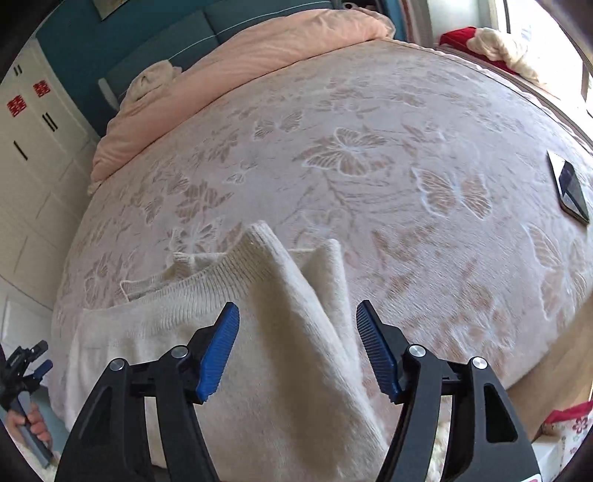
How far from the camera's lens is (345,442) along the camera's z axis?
106mm

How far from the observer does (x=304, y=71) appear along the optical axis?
2.190 ft

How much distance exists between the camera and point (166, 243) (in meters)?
0.34

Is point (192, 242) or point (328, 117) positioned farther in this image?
point (328, 117)

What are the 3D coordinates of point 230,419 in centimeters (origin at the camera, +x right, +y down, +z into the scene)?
(-5.7, 14.5, 15.1)

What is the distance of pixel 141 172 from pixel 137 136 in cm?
30.0

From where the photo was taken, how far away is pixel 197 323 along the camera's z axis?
203 mm

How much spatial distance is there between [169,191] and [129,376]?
0.47 metres

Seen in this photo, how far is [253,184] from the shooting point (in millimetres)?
346

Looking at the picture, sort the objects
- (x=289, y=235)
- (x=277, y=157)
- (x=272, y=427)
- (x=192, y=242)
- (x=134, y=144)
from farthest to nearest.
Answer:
(x=134, y=144), (x=277, y=157), (x=192, y=242), (x=289, y=235), (x=272, y=427)

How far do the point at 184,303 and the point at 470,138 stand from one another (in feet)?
1.58

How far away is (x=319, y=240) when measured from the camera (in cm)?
25.3

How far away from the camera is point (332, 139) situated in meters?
0.35

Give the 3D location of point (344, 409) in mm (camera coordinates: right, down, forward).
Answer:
(30, 101, 117)

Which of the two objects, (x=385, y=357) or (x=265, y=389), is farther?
(x=265, y=389)

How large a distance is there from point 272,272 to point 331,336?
0.07 m

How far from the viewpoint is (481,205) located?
0.681 ft
